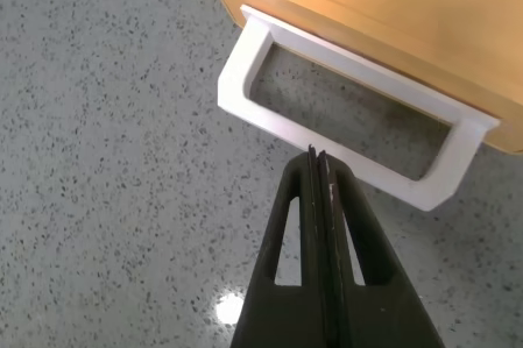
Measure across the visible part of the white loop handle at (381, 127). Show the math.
Actual size ≈ 14.5 cm
Opposite edges: (231, 56), (466, 168)
Size in the image = sqrt((466 - 231)^2 + (168 - 56)^2) = 260 px
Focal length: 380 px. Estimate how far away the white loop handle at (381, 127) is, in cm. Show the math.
Distance from the camera = focal length * actual size / size in the image = 380 * 14.5 / 260 = 21.2 cm
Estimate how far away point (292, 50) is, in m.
0.239
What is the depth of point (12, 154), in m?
0.285
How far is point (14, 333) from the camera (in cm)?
27.6
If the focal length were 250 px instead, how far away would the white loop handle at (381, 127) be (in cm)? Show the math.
Distance from the camera = focal length * actual size / size in the image = 250 * 14.5 / 260 = 13.9 cm
